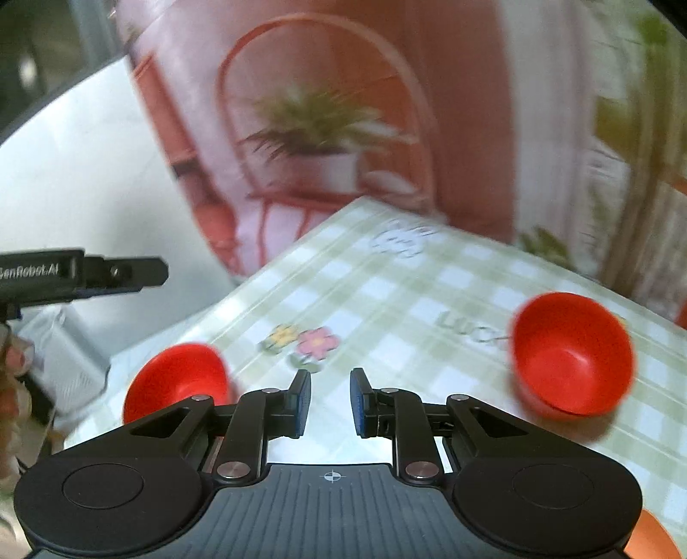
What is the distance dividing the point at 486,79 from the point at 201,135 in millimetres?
601

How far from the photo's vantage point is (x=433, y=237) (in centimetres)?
42.5

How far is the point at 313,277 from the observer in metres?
0.410

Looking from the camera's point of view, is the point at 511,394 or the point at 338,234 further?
the point at 338,234

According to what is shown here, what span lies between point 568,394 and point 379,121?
1.333ft

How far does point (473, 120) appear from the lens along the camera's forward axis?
32.1 cm

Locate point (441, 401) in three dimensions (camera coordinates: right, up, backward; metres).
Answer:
(0.096, -0.090, -0.254)

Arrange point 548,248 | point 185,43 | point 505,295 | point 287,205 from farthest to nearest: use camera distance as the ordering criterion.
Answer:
point 287,205 → point 185,43 → point 548,248 → point 505,295

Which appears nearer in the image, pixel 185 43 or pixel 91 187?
pixel 185 43

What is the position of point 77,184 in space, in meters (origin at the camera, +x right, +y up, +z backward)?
(-0.834, 0.369, -0.772)

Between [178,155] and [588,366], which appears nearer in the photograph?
[588,366]

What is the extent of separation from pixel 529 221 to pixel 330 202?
373 mm

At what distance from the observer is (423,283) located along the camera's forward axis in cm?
36.1

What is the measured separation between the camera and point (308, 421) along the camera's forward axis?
269 millimetres

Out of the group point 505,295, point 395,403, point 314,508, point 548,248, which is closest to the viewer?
point 314,508

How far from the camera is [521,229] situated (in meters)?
0.391

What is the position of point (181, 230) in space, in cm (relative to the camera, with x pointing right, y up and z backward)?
(-52.0, 23.0, -103.6)

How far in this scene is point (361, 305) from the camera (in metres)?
0.357

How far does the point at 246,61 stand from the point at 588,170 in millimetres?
521

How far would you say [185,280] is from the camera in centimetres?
115.5

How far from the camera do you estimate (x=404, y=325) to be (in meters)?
0.324

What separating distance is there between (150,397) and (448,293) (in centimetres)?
34.3

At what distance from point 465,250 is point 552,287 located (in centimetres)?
12.5
